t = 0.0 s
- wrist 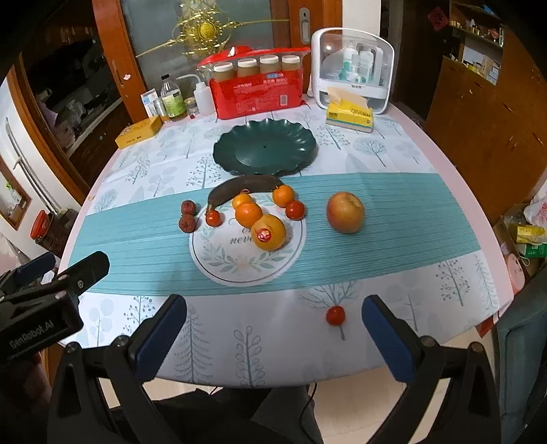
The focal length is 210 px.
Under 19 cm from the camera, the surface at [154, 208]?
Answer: no
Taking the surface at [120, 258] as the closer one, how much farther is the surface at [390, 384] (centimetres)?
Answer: approximately 39.7 cm
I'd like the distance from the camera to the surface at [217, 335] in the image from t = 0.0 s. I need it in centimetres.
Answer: approximately 26.1 cm
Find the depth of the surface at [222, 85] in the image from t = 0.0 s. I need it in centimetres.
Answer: approximately 46.9 cm
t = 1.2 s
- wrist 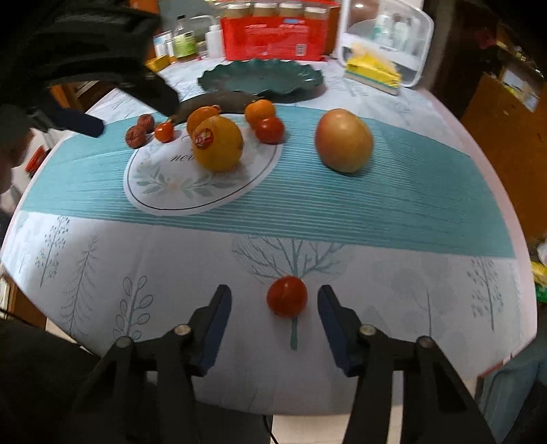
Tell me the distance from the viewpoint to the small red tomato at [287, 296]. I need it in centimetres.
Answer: approximately 12.5 cm
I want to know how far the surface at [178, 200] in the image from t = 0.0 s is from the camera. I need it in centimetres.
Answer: approximately 40.4 cm
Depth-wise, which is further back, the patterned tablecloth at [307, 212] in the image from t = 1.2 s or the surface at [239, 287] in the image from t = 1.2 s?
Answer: the patterned tablecloth at [307, 212] in the image from t = 1.2 s
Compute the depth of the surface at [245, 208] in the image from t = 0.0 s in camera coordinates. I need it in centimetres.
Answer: approximately 32.8 cm
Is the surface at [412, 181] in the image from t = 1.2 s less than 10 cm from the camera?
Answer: no
